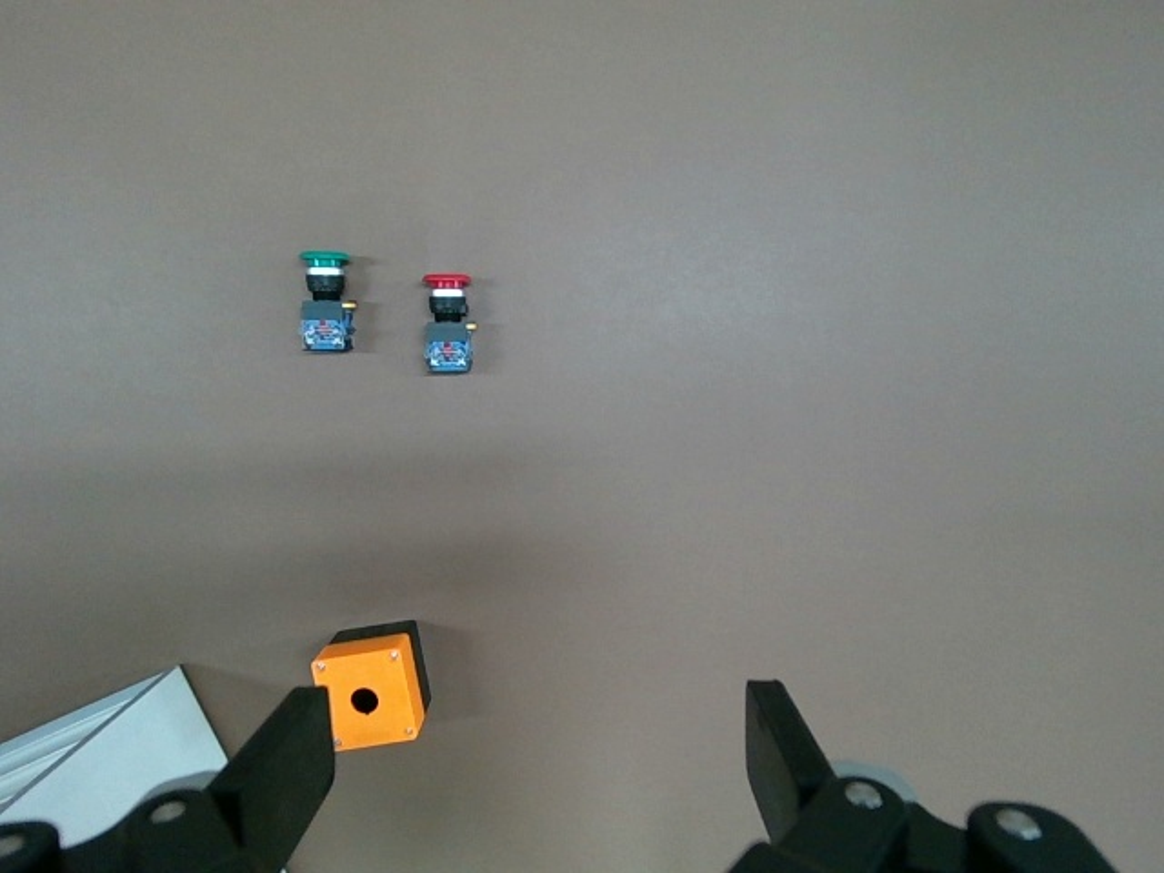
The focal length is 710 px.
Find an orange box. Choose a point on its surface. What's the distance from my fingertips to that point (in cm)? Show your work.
Where the fingertips would meet: pixel (539, 695), depth ≈ 16.4 cm
Orange box: pixel (370, 668), depth ≈ 55.7 cm
Ahead = object depth - fingertip depth = 55.7 - 16.4 = 39.3 cm
Right of the fingertips ≈ -16.1 cm
Down from the fingertips ≈ 12.2 cm
Total distance = √(ahead² + right² + down²) = √(39.3² + (-16.1)² + 12.2²) = 44.2 cm
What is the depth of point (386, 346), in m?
0.588
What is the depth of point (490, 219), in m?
0.576
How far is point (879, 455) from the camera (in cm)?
60.9
